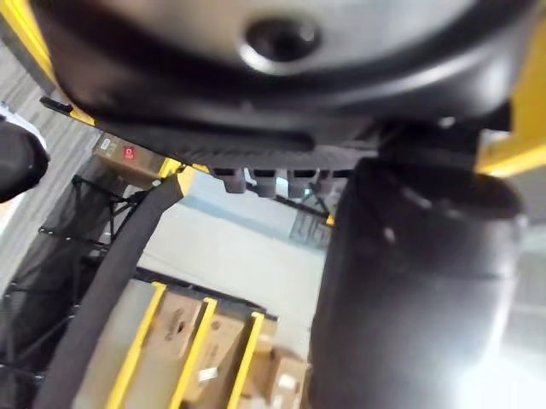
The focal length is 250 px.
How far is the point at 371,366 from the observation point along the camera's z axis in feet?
0.166

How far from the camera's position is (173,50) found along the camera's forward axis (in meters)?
0.042

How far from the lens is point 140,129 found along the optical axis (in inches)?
2.12

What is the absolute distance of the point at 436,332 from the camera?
0.047 metres

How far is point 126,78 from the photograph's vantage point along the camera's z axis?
0.045 m

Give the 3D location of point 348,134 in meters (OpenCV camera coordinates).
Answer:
(0.013, -0.018, 0.052)

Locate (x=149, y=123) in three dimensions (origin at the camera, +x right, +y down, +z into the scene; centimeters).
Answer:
(-2.7, -2.0, 5.2)

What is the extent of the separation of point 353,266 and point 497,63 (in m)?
0.043

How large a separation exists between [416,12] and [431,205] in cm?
3.0

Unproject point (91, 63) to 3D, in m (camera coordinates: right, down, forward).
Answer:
(-0.033, -0.027, 0.043)

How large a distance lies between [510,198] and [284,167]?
0.161 ft

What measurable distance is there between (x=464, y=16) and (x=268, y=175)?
0.239 ft

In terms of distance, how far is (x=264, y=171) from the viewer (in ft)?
0.315

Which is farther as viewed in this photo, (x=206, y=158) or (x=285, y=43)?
(x=206, y=158)

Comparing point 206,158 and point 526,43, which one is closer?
point 526,43

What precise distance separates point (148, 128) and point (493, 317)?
7.6 centimetres

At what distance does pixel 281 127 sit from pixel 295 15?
1.8 centimetres

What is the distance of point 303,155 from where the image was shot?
6.1cm

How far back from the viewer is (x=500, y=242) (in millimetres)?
44

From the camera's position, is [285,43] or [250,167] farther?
[250,167]

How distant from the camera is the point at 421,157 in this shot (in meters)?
0.051
